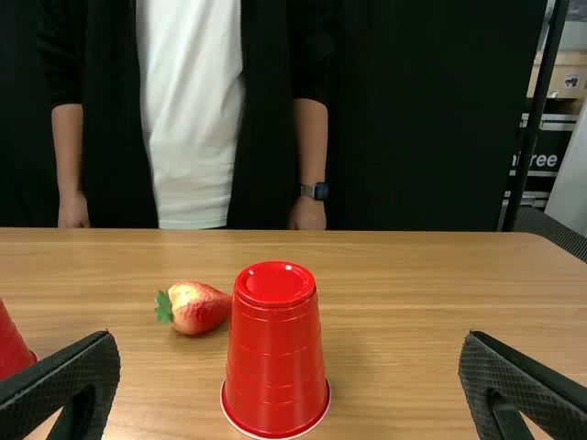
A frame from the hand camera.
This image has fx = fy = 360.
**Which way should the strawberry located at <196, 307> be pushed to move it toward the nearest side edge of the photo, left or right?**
left

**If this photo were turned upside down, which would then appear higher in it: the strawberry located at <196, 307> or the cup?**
the cup

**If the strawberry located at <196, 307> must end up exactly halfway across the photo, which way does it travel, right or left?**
right

